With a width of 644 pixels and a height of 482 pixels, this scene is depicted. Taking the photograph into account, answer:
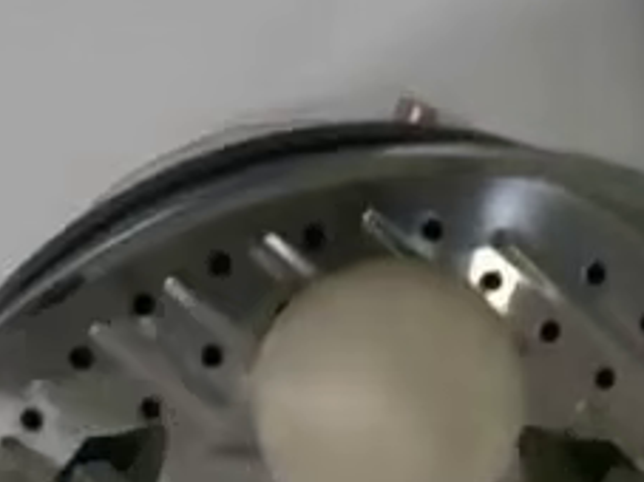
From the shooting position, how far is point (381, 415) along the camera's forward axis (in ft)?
0.769

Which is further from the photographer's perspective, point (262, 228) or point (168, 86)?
point (168, 86)

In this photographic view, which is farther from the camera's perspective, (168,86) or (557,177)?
(168,86)

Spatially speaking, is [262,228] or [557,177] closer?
[557,177]

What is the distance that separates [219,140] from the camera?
407mm

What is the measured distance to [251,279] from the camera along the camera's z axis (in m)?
0.265

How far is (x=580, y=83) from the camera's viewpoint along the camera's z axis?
0.435m

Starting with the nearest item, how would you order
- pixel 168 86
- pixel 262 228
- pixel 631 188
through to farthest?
pixel 631 188, pixel 262 228, pixel 168 86

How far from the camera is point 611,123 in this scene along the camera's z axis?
44.1 cm

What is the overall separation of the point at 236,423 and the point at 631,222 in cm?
13.0

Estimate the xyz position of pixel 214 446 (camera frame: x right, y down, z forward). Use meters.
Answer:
(-0.031, 0.059, 0.272)

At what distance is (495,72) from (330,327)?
0.222 meters

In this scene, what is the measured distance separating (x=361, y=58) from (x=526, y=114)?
0.266ft

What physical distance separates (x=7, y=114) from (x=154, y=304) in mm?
173

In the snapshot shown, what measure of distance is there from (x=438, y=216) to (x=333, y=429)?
7.0cm

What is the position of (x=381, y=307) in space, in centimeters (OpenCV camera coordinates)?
(1.5, 1.7, 24.4)

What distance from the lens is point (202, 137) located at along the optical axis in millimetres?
407

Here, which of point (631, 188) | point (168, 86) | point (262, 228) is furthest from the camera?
point (168, 86)

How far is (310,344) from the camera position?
0.244m

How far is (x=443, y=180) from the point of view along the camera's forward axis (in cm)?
26.8

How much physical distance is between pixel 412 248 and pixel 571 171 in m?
0.074

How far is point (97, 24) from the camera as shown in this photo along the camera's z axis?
39.4cm

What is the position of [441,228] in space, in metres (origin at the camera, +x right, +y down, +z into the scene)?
(0.034, -0.004, 0.275)
